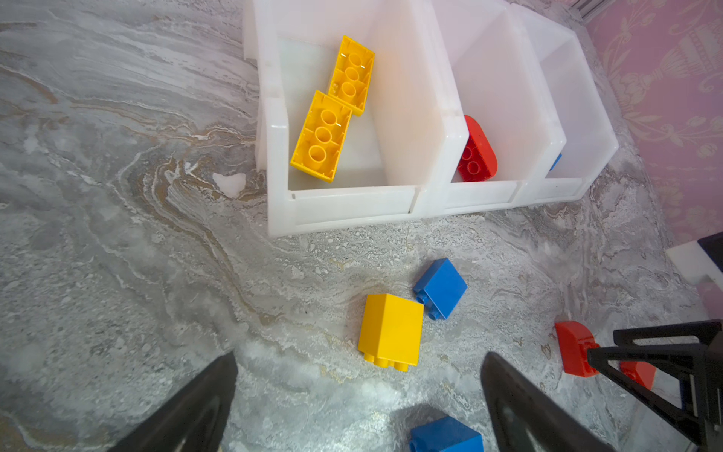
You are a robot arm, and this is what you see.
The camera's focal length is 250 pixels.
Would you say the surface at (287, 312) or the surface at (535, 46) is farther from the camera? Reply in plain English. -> It's the surface at (535, 46).
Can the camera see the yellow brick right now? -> yes
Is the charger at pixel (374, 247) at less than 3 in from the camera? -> I can't tell, because I don't see any charger.
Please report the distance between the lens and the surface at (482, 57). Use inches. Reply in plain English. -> Depth: 10.5 in.
